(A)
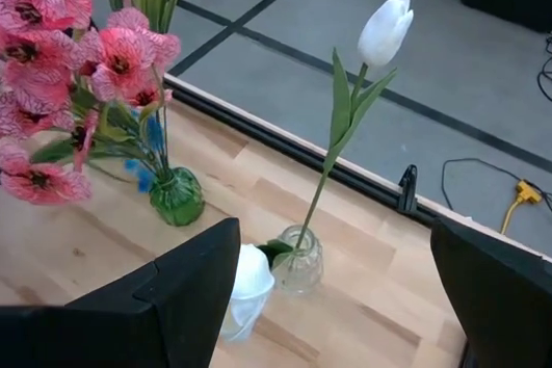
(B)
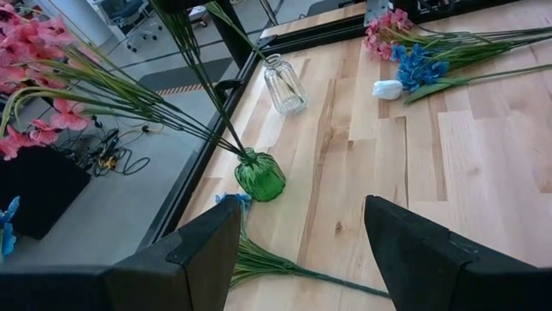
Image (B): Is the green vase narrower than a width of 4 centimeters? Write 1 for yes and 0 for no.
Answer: 0
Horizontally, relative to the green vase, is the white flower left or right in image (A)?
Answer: right
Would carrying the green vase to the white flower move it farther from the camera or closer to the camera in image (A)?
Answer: closer
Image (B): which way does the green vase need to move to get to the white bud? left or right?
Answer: right
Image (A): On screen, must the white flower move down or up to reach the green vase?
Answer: down
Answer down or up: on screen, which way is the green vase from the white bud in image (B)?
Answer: down
